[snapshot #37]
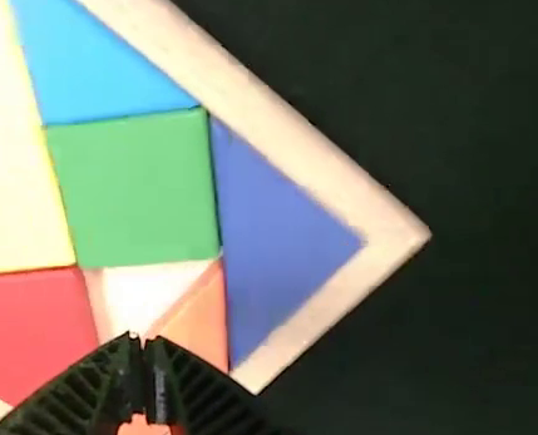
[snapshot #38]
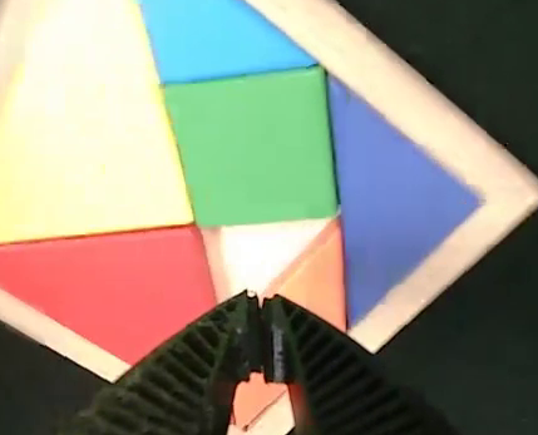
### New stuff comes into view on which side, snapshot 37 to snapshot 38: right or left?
Left.

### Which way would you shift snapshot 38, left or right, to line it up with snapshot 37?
Left.

